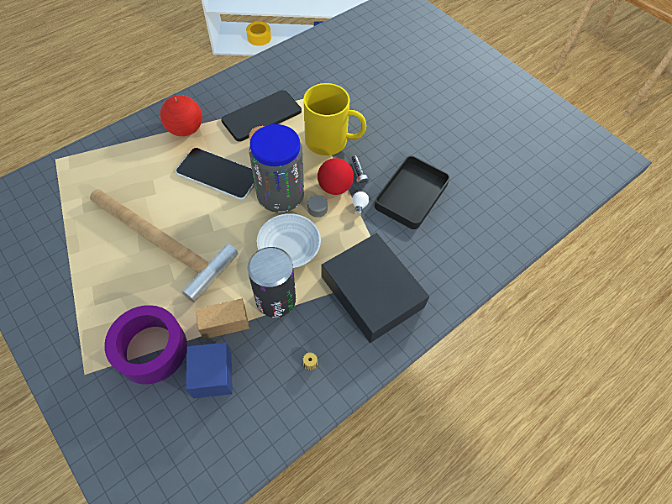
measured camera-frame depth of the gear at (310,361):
76.0 centimetres.
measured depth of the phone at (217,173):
94.9 centimetres.
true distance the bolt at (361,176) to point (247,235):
23.8 centimetres.
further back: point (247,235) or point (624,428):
Point (624,428).
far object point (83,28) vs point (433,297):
Point (83,28).
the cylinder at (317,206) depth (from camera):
90.4 centimetres.
